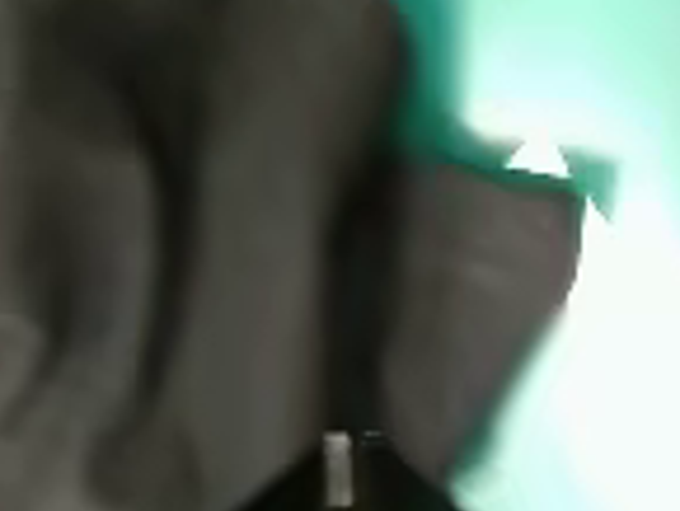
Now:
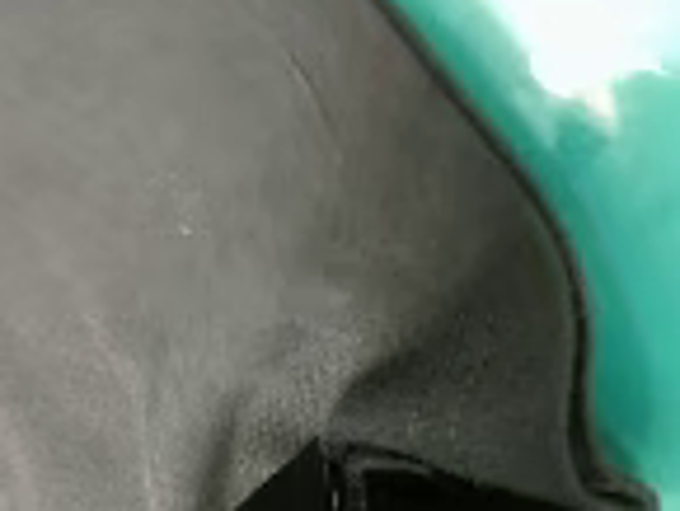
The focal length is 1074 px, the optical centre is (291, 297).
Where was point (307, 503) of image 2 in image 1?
on the gripper
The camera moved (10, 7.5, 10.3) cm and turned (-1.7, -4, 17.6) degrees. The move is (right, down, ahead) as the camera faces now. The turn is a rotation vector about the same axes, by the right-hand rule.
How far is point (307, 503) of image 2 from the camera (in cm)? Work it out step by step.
Same point in image 1: it moves with the camera, so can't triangulate
Estimated depth: about 13.6 cm
